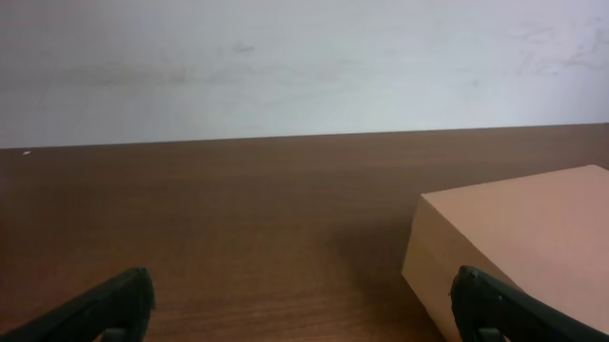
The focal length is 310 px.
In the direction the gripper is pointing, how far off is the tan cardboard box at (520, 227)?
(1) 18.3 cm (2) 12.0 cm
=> 2
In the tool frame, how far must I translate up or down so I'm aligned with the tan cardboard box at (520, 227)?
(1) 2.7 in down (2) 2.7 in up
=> 1
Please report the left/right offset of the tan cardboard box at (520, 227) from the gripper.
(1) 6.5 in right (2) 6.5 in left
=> 1
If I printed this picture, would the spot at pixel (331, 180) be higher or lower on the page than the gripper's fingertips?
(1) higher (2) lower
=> 1
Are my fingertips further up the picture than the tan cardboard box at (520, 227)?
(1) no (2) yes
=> 1
